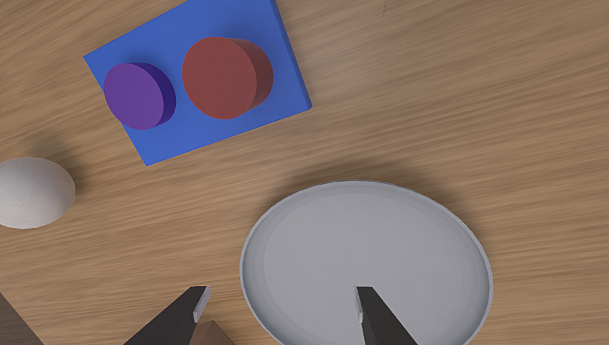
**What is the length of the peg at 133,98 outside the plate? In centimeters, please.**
approximately 1 centimeter

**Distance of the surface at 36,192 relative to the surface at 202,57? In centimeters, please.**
approximately 13 centimeters

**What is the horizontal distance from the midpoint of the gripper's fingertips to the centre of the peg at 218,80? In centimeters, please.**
approximately 8 centimeters

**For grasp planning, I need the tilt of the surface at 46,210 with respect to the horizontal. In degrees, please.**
approximately 66°

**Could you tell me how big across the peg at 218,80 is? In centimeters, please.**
approximately 3 centimeters

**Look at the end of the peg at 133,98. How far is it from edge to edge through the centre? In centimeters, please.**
approximately 3 centimeters

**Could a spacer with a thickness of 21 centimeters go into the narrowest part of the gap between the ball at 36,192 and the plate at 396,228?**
no

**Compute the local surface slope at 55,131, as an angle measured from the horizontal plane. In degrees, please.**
approximately 0°

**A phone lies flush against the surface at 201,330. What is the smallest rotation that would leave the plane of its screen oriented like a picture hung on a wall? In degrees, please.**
approximately 0°

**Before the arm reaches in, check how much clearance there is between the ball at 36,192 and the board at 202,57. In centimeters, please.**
approximately 5 centimeters

